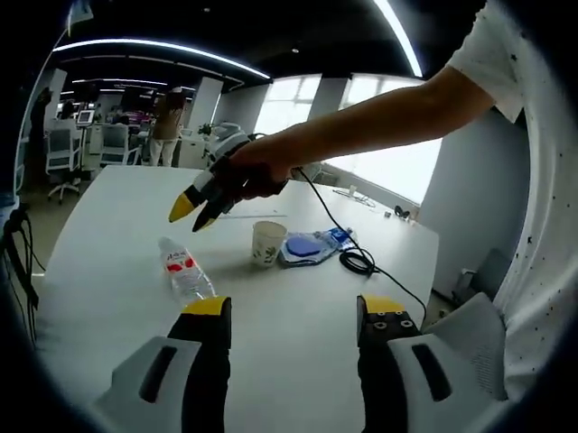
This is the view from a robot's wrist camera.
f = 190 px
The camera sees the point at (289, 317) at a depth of 0.27 m.
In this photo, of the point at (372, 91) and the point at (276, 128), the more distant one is the point at (276, 128).
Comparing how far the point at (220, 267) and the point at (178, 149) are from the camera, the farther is the point at (178, 149).
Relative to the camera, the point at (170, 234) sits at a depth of 0.36 m.
